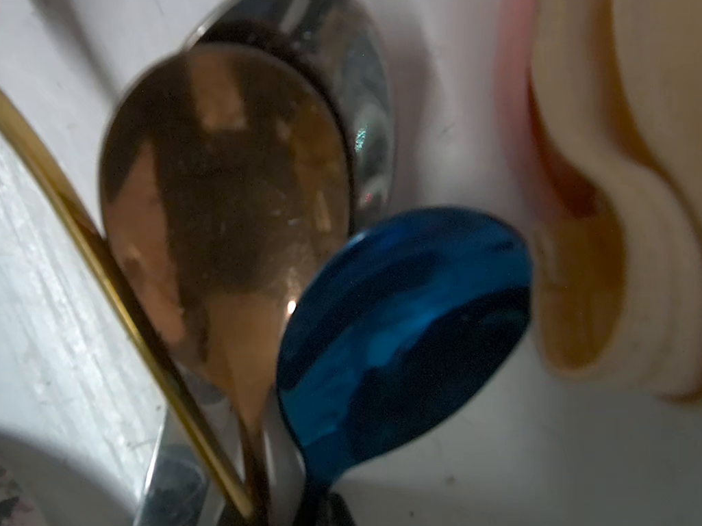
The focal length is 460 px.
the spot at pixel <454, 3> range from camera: 0.085 m.
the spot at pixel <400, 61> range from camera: 0.084 m.
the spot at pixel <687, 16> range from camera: 0.082 m.
